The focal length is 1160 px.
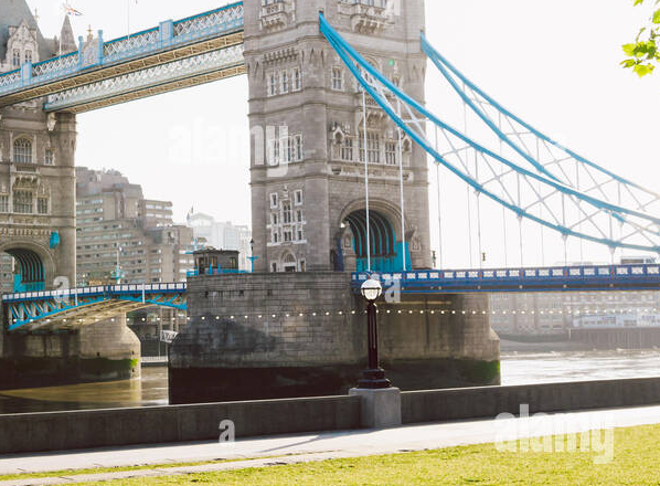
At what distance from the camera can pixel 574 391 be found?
2369cm

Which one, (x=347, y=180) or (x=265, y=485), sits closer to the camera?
(x=265, y=485)

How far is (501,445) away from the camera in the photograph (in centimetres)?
1677

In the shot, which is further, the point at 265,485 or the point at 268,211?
the point at 268,211

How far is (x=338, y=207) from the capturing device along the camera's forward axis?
5422 centimetres

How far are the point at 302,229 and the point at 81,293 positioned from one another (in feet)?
42.2

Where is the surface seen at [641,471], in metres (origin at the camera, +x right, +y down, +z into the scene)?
(3.32, 2.43, 12.88)

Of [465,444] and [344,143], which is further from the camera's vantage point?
[344,143]

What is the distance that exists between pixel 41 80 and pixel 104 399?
23916 millimetres

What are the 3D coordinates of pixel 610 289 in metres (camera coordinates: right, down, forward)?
(11.09, 1.83, 47.32)

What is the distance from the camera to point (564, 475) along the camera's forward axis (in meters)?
12.8

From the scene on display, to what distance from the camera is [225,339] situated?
154ft

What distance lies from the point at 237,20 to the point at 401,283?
59.7 ft

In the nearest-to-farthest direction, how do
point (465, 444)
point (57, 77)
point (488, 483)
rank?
point (488, 483)
point (465, 444)
point (57, 77)

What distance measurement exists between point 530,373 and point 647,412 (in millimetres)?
51467

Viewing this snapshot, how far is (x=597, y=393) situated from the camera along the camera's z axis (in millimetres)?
24215

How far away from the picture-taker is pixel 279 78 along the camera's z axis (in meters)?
55.6

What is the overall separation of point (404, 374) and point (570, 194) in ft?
36.0

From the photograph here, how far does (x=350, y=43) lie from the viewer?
55.7 metres

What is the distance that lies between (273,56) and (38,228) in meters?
27.4

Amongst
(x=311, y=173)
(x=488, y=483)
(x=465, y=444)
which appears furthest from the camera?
(x=311, y=173)

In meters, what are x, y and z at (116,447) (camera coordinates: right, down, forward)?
(-3.31, 3.17, 17.88)

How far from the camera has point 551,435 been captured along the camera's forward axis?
17935mm
